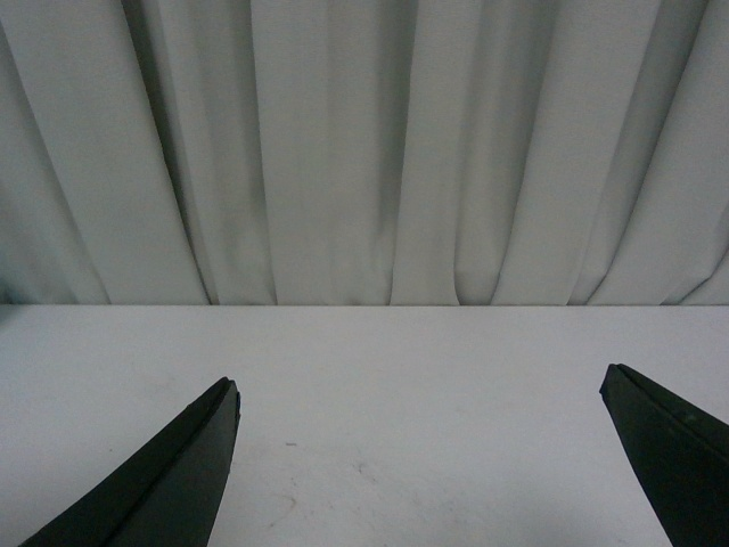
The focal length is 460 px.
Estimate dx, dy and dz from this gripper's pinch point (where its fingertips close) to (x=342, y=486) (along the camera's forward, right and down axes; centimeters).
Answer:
(26.8, -2.6, 14.6)

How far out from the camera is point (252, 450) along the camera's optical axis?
0.399 meters

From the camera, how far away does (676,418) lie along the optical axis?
0.080 meters

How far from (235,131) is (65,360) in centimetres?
32.2

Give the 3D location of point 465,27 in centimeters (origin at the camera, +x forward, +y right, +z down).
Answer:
(38.4, 8.6, -21.4)

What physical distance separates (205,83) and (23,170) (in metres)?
0.228

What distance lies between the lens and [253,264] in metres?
0.555

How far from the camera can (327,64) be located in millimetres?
405

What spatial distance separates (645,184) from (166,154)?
1.654ft

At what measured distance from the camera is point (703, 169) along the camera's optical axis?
449 millimetres

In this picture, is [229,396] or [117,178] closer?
[229,396]

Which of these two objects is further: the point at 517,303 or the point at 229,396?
the point at 517,303

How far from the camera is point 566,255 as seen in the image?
516mm

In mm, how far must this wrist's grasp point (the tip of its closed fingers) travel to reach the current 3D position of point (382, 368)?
398

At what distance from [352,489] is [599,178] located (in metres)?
0.377

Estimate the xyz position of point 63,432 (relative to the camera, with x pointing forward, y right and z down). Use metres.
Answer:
(0.420, -0.282, 0.143)

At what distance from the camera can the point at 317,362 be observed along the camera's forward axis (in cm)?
50.1

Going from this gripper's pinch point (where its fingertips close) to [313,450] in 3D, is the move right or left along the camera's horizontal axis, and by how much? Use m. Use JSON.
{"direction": "left", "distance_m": 0.053}

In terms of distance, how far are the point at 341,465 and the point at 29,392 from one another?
340 mm

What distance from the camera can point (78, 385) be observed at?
47.2 cm

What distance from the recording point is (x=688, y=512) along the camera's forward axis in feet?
0.257

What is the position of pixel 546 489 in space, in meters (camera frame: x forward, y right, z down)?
(0.364, 0.146, 0.170)

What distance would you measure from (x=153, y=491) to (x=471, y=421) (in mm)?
397

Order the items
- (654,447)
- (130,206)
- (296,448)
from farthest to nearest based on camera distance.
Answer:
(130,206) → (296,448) → (654,447)

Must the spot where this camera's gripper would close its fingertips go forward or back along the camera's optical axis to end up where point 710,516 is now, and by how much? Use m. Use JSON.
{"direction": "back", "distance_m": 0.026}

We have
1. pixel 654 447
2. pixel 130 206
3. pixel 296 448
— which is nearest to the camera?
pixel 654 447
